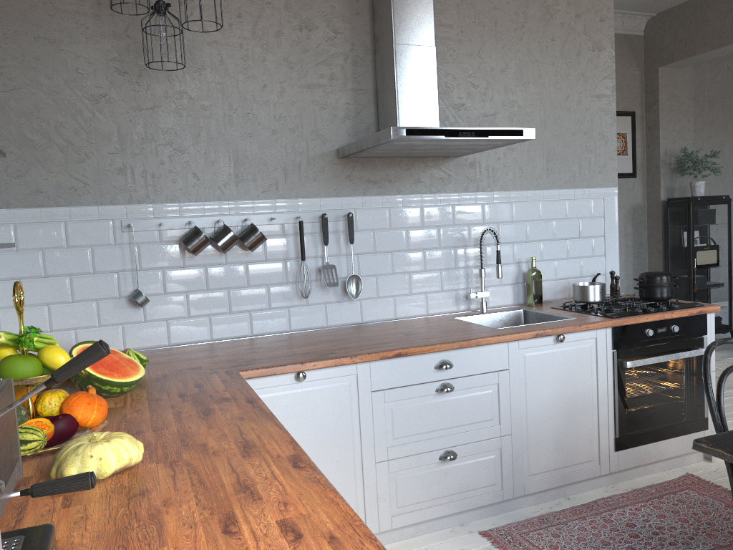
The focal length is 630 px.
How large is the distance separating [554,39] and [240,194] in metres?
2.07

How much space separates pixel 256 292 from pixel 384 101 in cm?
115

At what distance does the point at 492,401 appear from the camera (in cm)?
283

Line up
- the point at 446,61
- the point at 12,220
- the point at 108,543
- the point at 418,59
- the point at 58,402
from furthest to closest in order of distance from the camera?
the point at 446,61
the point at 418,59
the point at 12,220
the point at 58,402
the point at 108,543

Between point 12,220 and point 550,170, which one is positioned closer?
point 12,220

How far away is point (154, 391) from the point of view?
212 cm

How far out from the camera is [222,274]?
9.92 ft

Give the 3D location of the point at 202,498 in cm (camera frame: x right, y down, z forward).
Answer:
(-38, 44, 125)

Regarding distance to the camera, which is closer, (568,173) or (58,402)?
(58,402)

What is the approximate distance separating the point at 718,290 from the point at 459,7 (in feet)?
14.1

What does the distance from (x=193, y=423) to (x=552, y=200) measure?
2639mm

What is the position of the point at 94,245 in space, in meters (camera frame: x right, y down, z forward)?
(-1.32, -0.13, 2.81)

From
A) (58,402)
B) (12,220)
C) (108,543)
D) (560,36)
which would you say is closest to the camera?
(108,543)

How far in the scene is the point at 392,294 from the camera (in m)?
3.38

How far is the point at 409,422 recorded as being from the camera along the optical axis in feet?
8.79

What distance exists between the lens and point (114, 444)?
137 cm

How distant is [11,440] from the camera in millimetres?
1327

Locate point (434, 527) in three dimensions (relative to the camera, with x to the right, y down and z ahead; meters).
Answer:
(0.18, 1.12, 2.81)

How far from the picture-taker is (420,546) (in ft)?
8.81

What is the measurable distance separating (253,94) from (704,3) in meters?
4.74

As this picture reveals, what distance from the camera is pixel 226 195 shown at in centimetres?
305

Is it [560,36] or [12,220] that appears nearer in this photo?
[12,220]

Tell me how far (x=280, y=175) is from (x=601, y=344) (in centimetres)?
177
